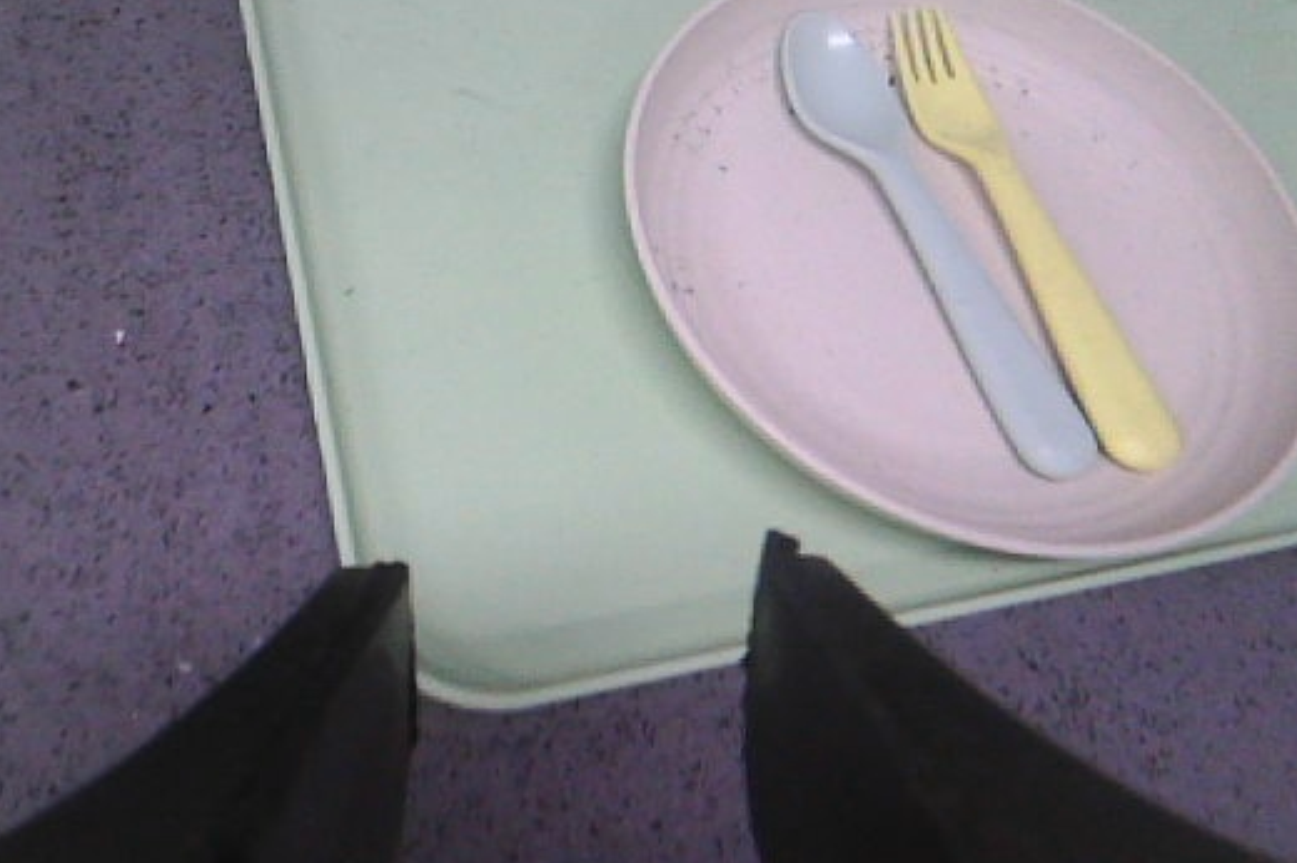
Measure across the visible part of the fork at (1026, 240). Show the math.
Real span ~ 16.1 cm
Opposite edges: (898, 13), (1156, 469)
Apparent span = sqrt((1156 - 898)**2 + (469 - 13)**2) = 524 px
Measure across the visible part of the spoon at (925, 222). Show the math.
Real span ~ 15.7 cm
Opposite edges: (793, 21), (1087, 469)
Apparent span = sqrt((1087 - 793)**2 + (469 - 21)**2) = 536 px
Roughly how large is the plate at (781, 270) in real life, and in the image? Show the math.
Real span ~ 19.4 cm
Opposite edges: (666, 50), (1289, 465)
Apparent span = sqrt((1289 - 666)**2 + (465 - 50)**2) = 749 px
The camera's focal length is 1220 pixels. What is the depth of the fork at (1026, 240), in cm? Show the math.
Depth = focal length * real span / apparent span = 1220 * 16.1 / 524 = 37.5 cm
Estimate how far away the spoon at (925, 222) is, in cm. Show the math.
Depth = focal length * real span / apparent span = 1220 * 15.7 / 536 = 35.7 cm
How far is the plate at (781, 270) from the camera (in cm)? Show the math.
Depth = focal length * real span / apparent span = 1220 * 19.4 / 749 = 31.6 cm
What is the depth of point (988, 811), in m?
0.072
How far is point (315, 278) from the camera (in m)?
0.314
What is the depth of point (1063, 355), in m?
0.337
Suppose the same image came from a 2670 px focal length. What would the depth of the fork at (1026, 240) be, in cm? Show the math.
Depth = focal length * real span / apparent span = 2670 * 16.1 / 524 = 82.0 cm
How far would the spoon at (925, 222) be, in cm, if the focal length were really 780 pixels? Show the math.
Depth = focal length * real span / apparent span = 780 * 15.7 / 536 = 22.8 cm
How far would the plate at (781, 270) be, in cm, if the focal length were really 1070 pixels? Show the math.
Depth = focal length * real span / apparent span = 1070 * 19.4 / 749 = 27.7 cm
